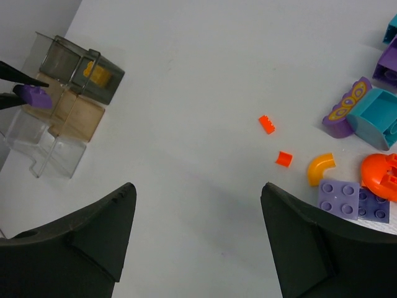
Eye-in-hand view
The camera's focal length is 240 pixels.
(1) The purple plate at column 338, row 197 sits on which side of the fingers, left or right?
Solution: Right
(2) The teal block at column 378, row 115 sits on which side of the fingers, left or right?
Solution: Right
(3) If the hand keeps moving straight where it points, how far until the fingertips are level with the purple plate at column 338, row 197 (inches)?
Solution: 1.0 inches
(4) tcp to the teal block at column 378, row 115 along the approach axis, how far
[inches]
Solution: 3.4 inches
